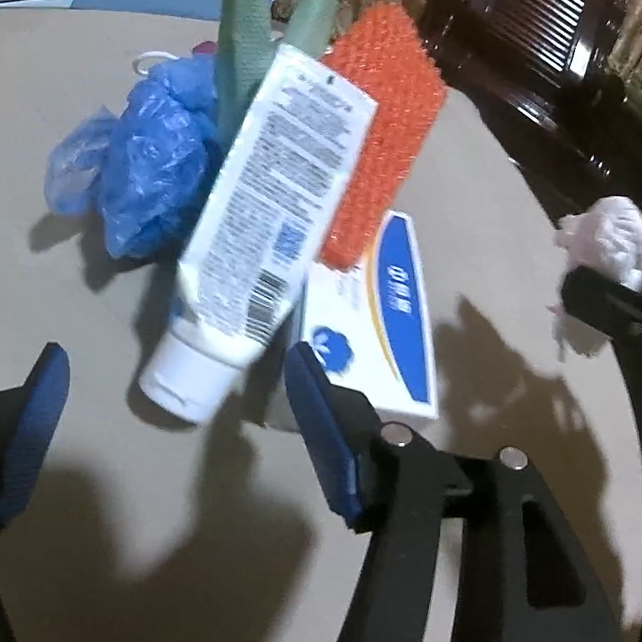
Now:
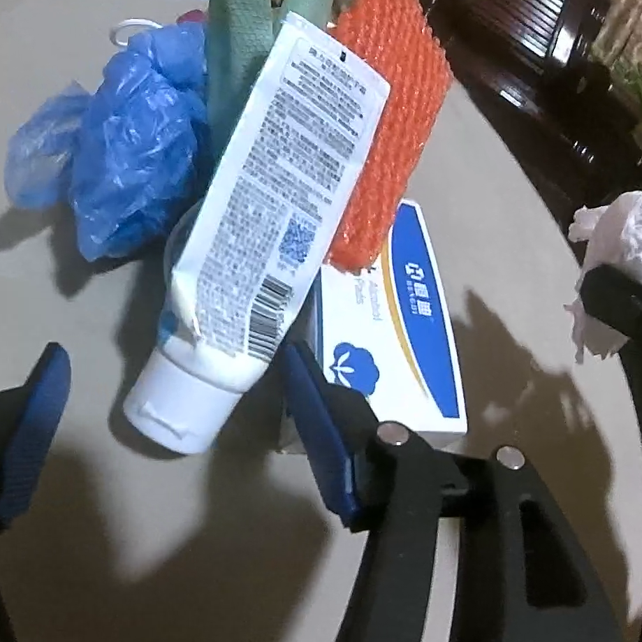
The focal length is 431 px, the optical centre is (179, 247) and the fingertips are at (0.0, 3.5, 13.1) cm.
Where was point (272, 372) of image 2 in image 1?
[269, 356]
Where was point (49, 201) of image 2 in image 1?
[82, 208]
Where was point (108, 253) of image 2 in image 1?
[131, 253]
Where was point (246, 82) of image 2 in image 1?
[246, 105]
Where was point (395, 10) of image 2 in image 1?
[388, 34]
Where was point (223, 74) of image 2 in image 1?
[229, 98]
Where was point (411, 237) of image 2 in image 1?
[397, 243]
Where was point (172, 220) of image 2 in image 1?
[186, 225]
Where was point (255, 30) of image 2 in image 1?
[257, 59]
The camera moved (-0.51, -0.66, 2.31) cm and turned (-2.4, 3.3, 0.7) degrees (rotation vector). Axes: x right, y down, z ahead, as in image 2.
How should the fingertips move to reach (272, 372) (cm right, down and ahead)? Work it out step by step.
Same point in image 1: (269, 356)
Lens distortion: small
Without the rotation = (269, 356) rotated by (2.4, -3.3, -0.7) degrees = (244, 335)
Parallax in y = 335 - 372 = -37 px
Pixels from centre = 335 - 247 = 88 px
Depth = (focal length · move down - pixels from centre · move ahead) / parallax = (431 · (-0.66) - 88 · 2.31) / (-37) = (-284.46 - 203.28) / (-37) = -487.74 / (-37) = 13.2 cm
Right of the camera ≈ 3.0 cm
Down from the camera ≈ 4.0 cm
Offset = (right, down, depth) - fingertips = (3.0, 4.0, 13.2) - (0.0, 3.5, 13.1) = (3.0, 0.5, 0.1) cm
Between the fingers? maybe
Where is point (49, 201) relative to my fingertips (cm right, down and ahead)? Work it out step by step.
Same point in image 1: (82, 208)
Lens distortion: small
Without the rotation = (82, 208) rotated by (2.4, -3.3, -0.7) degrees = (54, 190)
Parallax in y = 190 - 201 = -11 px
Pixels from centre = 190 - 247 = -57 px
Depth = (focal length · move down - pixels from centre · move ahead) / parallax = (431 · (-0.66) - (-57) · 2.31) / (-11) = (-284.46 - (-131.67)) / (-11) = -152.79 / (-11) = 13.9 cm
Right of the camera = (x - centre x) · depth / focal length = (49 - 179) · 13.9 / 431 = -4.2 cm
Down from the camera = (y - centre y) · depth / focal length = (201 - 247) · 13.9 / 431 = -1.5 cm
Offset = (right, down, depth) - fingertips = (-4.2, -1.5, 13.9) - (0.0, 3.5, 13.1) = (-4.2, -5.0, 0.8) cm
Between the fingers? no
